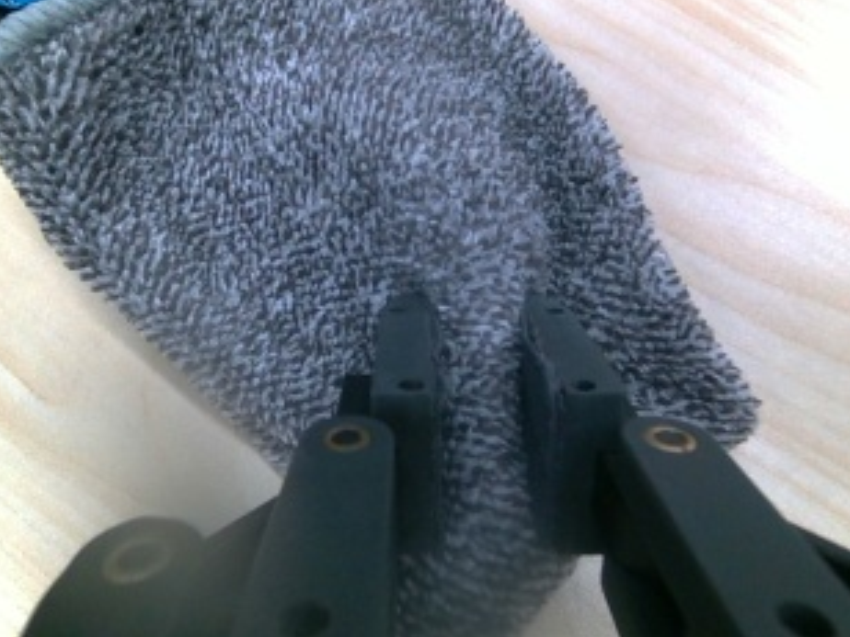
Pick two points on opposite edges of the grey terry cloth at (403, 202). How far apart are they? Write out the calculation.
Physical size ≈ 9.6 cm
Endpoints: (198, 385), (557, 66)
Size in pixels = √((557 - 198)² + (385 - 66)²) = 480 px
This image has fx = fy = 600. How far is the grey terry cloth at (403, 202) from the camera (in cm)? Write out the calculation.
Distance = focal length × physical size / size in pixels = 600 × 9.6 / 480 = 12.0 cm
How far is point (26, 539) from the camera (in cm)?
11.7
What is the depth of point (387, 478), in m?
0.062
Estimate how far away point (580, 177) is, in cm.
11.8
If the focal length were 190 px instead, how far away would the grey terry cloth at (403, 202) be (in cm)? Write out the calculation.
Distance = focal length × physical size / size in pixels = 190 × 9.6 / 480 = 3.8 cm
